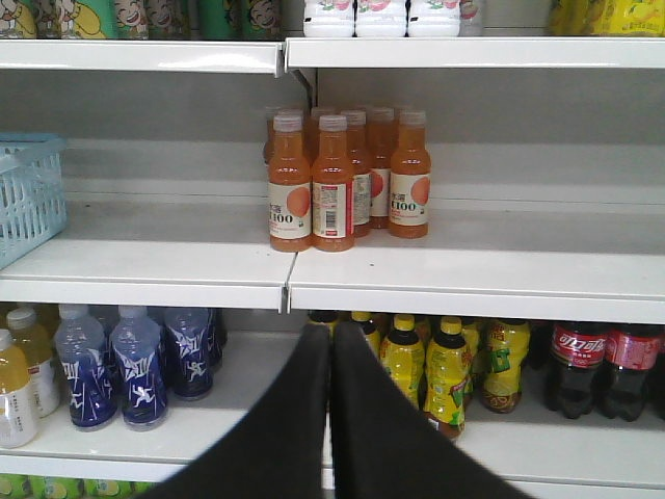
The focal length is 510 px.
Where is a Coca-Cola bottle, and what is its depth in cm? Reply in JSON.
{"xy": [578, 342], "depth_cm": 81.3}
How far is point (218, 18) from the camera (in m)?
0.827
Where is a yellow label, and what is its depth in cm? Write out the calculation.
Pixel: (449, 364)
Edges: (428, 382), (464, 386)
Size in the image = sqrt((464 - 428)**2 + (386 - 382)**2) = 36 px
True size ~ 5.3 cm
Depth = focal length * true size / size in the image = 510 * 5.3 / 36 = 75.1 cm
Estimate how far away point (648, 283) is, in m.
0.673
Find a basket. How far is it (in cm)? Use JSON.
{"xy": [33, 213], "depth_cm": 75.6}
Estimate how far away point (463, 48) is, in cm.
54.2
